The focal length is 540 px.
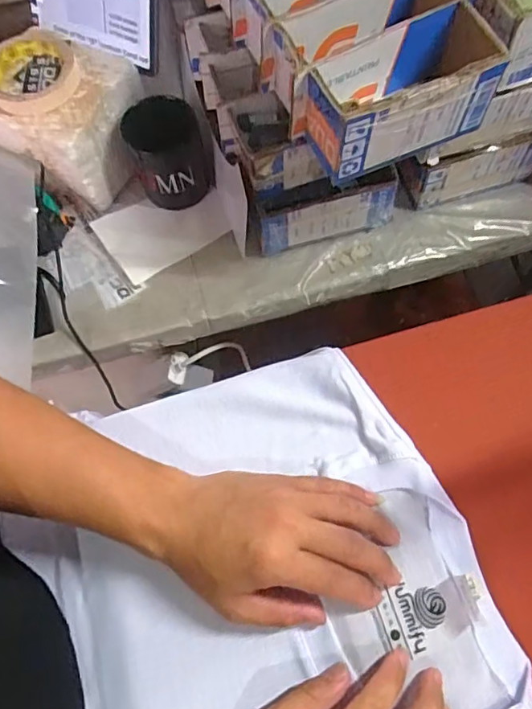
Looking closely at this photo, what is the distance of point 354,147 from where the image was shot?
42.6 cm

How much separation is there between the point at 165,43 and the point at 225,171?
0.510 ft

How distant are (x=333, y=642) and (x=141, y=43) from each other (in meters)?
0.612

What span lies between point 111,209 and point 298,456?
0.413 metres

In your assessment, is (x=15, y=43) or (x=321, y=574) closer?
(x=321, y=574)

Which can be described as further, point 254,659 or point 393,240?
point 393,240

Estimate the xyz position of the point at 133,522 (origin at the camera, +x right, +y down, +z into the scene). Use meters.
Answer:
(-0.084, 0.107, 0.353)

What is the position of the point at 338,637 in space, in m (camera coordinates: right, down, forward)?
(0.049, 0.190, 0.362)

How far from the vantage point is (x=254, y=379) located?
0.443 meters

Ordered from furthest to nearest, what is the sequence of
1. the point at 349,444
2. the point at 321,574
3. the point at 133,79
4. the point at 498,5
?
the point at 133,79 → the point at 498,5 → the point at 349,444 → the point at 321,574

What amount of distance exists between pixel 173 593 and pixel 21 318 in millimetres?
349

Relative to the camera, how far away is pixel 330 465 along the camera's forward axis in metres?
0.405

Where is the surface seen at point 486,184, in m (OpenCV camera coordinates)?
(0.263, -0.202, 0.633)

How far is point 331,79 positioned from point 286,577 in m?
0.376

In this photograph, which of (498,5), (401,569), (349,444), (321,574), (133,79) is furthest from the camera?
(133,79)

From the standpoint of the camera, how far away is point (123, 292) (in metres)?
0.624

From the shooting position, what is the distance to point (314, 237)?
628 millimetres

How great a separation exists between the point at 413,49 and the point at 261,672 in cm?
50.3

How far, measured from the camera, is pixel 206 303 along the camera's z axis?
61.5 centimetres

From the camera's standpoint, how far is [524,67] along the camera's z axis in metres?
0.490

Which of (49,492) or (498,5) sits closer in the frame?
(49,492)

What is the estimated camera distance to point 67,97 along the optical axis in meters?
0.580

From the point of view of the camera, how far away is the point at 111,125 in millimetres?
604
